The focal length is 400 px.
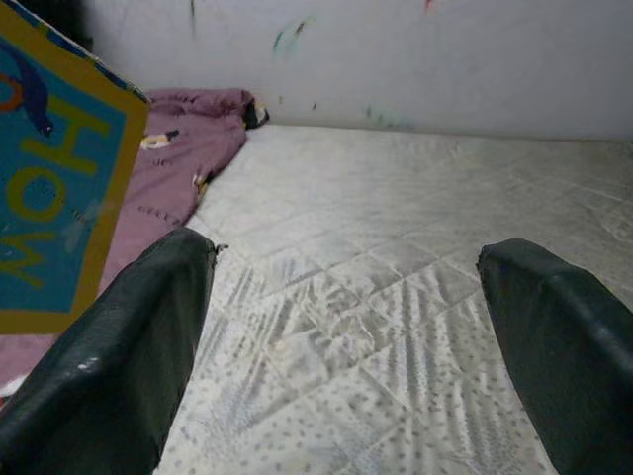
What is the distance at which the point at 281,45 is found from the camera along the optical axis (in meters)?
1.295

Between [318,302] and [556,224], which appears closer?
[318,302]

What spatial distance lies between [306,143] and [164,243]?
1199mm

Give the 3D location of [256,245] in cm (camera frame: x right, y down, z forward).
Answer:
(-11.6, 2.3, 78.2)

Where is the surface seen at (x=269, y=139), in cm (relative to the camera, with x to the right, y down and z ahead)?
(-15.0, -30.3, 128.5)

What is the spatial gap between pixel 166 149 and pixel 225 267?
543 mm

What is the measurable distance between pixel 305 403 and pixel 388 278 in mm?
281

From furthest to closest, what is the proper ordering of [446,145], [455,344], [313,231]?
[446,145] → [313,231] → [455,344]

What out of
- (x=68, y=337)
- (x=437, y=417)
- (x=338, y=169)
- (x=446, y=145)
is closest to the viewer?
(x=68, y=337)

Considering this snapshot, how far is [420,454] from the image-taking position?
1.458 feet

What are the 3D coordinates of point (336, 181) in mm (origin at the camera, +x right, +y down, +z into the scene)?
(51, -133, 1027)

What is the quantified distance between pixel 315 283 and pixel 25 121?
51.8 centimetres

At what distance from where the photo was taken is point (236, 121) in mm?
1287

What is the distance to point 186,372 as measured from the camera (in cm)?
8.4

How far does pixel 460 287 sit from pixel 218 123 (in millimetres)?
928

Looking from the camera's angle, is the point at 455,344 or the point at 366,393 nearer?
the point at 366,393

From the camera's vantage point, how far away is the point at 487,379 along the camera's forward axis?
530 mm

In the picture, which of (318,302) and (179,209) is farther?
(179,209)

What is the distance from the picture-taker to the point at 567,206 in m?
0.941

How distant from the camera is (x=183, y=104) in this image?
1332mm

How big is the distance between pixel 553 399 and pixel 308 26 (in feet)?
4.491

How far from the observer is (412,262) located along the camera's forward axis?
743mm

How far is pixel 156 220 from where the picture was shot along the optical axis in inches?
32.12
